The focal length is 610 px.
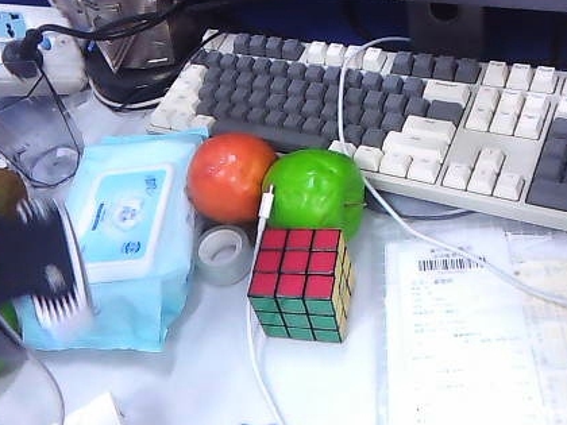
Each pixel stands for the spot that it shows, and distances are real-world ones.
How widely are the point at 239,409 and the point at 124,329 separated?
0.10 metres

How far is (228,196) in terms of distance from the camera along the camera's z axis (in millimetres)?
481

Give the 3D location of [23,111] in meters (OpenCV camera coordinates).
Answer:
(-0.247, -0.097, 0.597)

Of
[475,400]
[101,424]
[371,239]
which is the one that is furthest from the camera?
[371,239]

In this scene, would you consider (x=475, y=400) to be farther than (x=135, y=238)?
No

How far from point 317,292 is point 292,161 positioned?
11.0 centimetres

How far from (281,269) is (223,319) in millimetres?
86

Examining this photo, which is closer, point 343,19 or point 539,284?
point 539,284

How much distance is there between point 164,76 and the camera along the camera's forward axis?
25.25 inches

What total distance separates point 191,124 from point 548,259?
333 mm

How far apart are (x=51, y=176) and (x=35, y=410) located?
0.806 ft

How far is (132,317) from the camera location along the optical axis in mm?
446

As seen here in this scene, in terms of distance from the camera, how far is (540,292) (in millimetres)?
411

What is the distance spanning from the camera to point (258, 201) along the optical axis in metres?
0.49

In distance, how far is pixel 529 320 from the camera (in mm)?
402

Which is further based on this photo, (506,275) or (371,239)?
(371,239)

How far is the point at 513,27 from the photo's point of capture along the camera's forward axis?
1.671 feet

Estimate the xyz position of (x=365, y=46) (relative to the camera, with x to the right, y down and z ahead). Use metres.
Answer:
(0.076, -0.154, 0.562)

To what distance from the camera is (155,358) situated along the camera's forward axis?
46.8cm

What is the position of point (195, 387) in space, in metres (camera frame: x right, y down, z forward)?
(-0.062, 0.124, 0.443)

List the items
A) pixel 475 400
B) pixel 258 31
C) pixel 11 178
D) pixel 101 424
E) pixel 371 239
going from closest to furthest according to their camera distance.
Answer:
pixel 475 400
pixel 101 424
pixel 371 239
pixel 11 178
pixel 258 31

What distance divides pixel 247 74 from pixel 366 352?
0.30m

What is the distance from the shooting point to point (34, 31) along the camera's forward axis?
63.0 cm
